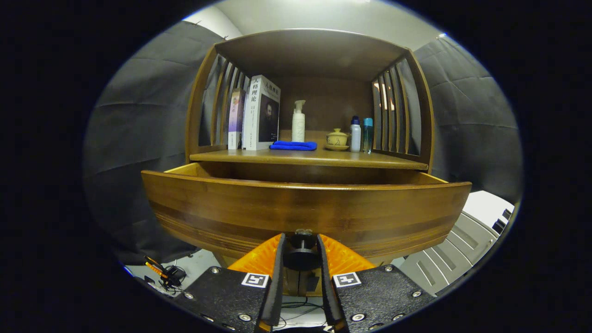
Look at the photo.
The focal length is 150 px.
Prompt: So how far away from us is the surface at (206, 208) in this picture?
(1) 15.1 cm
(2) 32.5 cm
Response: 1

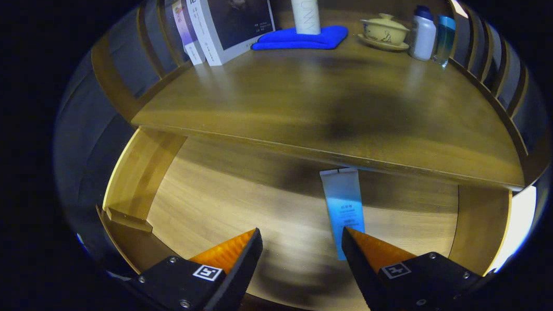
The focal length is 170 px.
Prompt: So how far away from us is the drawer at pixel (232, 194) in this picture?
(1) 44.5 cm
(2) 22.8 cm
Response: 2

